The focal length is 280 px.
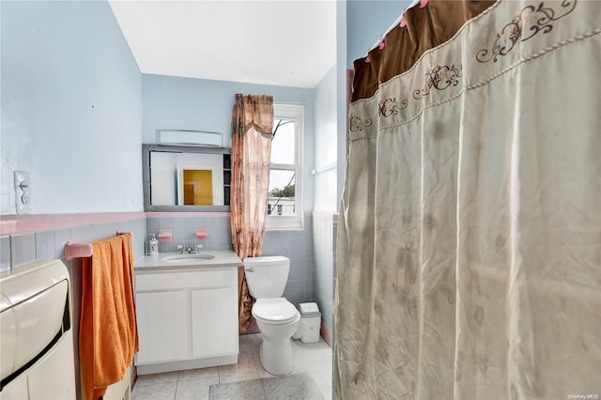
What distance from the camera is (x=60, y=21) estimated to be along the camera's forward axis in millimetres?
1148

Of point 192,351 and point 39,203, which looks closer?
point 39,203

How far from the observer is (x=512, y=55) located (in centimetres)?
53

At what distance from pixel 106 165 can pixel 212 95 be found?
1.39 metres

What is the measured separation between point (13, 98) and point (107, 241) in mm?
741

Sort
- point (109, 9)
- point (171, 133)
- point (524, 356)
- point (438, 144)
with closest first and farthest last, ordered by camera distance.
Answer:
point (524, 356)
point (438, 144)
point (109, 9)
point (171, 133)

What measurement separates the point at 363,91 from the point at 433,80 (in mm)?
420

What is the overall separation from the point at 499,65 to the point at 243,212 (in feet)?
7.83

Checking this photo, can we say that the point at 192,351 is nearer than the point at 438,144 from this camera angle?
No

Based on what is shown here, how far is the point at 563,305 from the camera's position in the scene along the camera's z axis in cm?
45

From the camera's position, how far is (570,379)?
17.0 inches

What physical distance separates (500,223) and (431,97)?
1.21ft

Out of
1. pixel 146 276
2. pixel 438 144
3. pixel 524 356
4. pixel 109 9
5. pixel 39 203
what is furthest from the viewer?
pixel 146 276

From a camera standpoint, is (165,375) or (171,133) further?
(171,133)

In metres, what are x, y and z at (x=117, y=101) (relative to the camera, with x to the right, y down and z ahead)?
(-1.24, -0.67, 1.88)

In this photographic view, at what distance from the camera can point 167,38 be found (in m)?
2.05

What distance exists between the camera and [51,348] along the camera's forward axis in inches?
30.0

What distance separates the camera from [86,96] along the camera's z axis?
4.58 ft

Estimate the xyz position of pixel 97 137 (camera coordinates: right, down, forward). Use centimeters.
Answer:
(-111, -34, 152)

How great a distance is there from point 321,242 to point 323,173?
684 millimetres

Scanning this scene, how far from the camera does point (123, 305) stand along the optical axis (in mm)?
1464

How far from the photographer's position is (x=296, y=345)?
2561 mm

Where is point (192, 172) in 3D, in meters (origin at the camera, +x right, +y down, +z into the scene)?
(-1.07, -0.27, 2.73)
